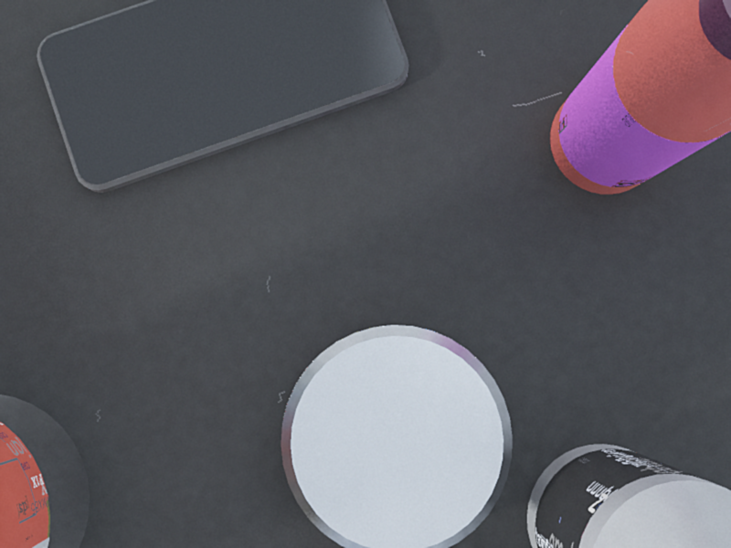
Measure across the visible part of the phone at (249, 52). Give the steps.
True span ~ 14.4 cm
Edges: (57, 120), (386, 4)
Span in the image = sqrt((386 - 57)**2 + (120 - 4)**2) = 349 px
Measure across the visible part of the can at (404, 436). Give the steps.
True span ~ 8.4 cm
Edges: (281, 436), (512, 436)
Span in the image = 512 - 281 = 231 px
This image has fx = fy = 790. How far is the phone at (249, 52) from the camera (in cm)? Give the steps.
Depth = focal length * true span / span in the image = 790 * 14.4 / 349 = 32.6 cm
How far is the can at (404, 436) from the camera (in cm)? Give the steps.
Depth = focal length * true span / span in the image = 790 * 8.4 / 231 = 28.7 cm
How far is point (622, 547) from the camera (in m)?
0.225
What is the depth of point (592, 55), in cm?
33.4
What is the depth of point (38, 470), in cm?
27.8
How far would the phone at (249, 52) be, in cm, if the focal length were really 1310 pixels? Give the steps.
Depth = focal length * true span / span in the image = 1310 * 14.4 / 349 = 54.1 cm
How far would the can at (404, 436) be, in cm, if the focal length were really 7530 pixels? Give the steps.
Depth = focal length * true span / span in the image = 7530 * 8.4 / 231 = 273.8 cm
